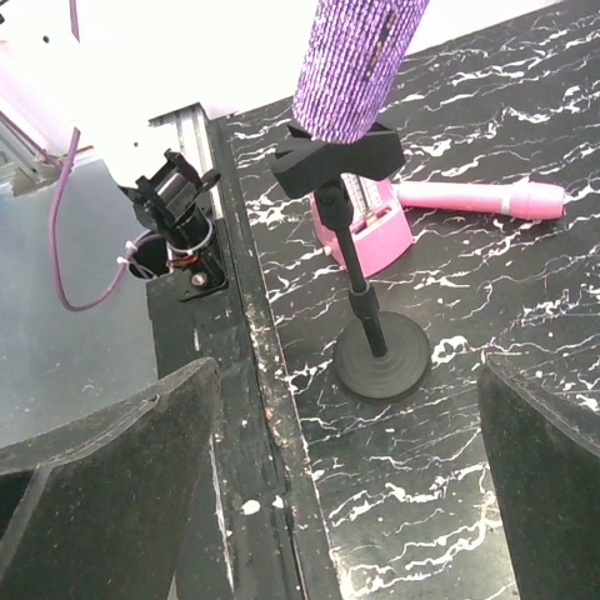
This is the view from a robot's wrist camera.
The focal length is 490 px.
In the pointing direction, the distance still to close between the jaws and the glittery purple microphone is 107 millimeters.
